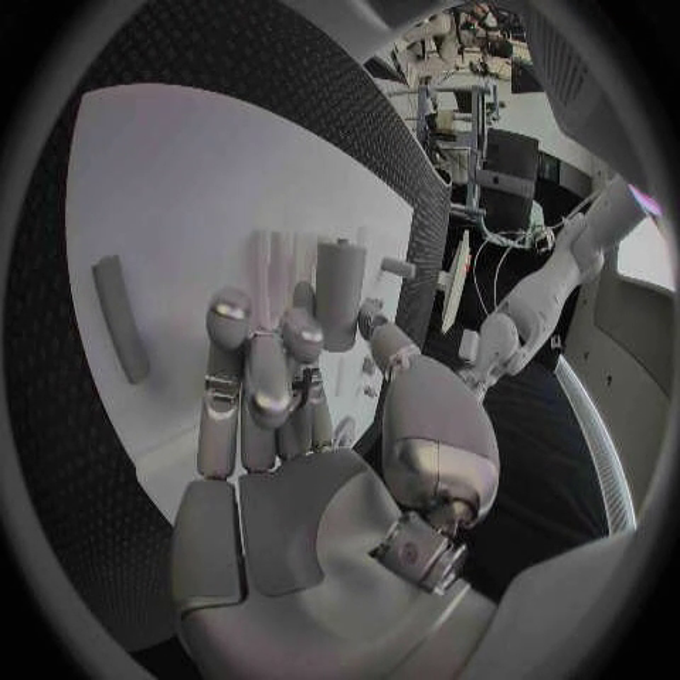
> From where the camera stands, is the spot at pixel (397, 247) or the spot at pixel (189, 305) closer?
The spot at pixel (189, 305).
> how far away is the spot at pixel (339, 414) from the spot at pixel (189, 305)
23.4 cm.
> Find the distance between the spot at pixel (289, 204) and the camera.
12.2 cm.
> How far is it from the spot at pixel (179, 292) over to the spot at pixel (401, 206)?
28.6 cm.
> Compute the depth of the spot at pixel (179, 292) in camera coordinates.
8.4 cm.
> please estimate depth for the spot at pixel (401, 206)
25.0 cm.
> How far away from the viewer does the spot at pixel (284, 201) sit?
11.8 cm.
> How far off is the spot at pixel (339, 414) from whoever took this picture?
27.9 cm.
